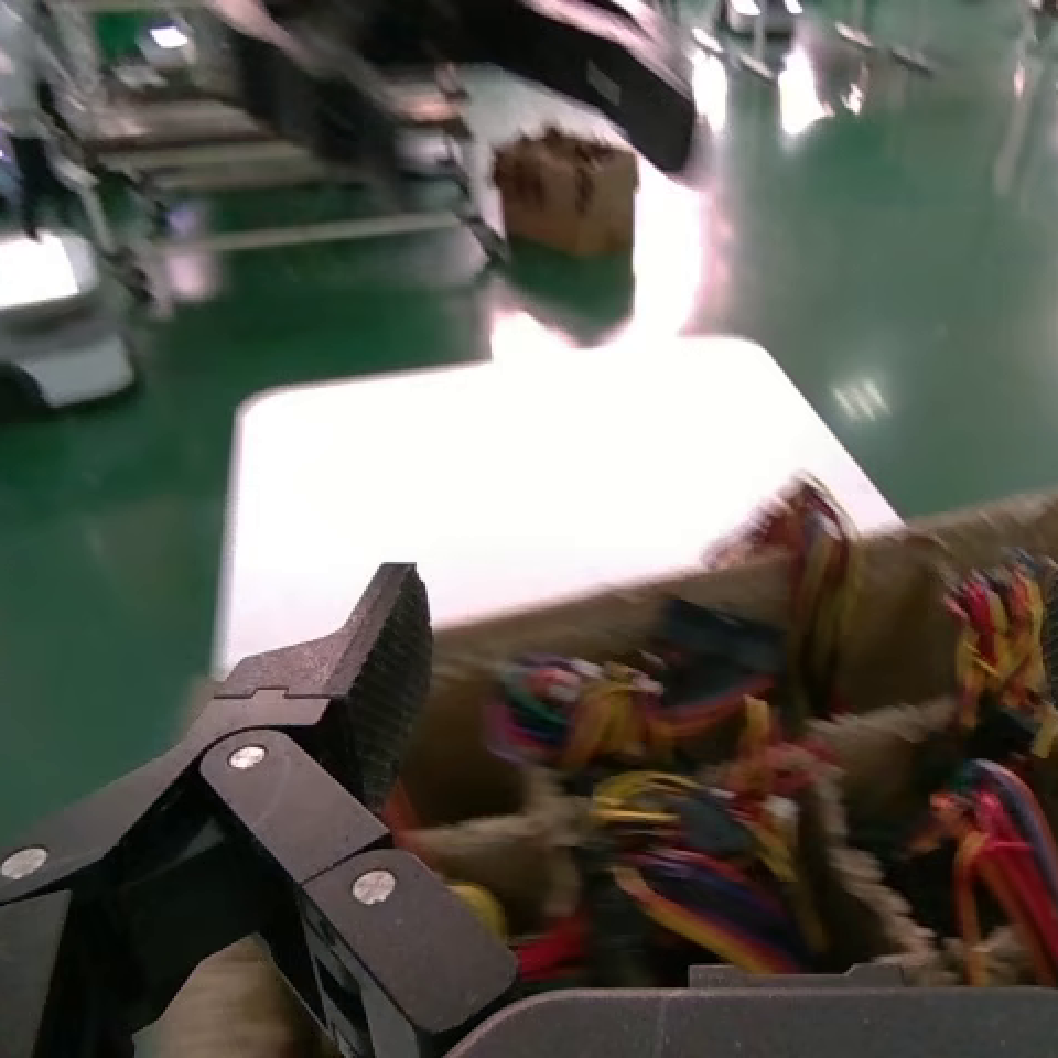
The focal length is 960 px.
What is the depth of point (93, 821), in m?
0.092
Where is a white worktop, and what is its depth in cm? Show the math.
Pixel: (501, 483)
Edge pixels: (225, 529), (832, 430)
Apparent size = sqrt((832 - 225)**2 + (529 - 430)**2) = 615 px
True size ~ 54.8 cm
Depth = focal length * true size / apparent size = 960 * 54.8 / 615 = 85.5 cm
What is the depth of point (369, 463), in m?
0.874
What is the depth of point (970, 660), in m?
0.345
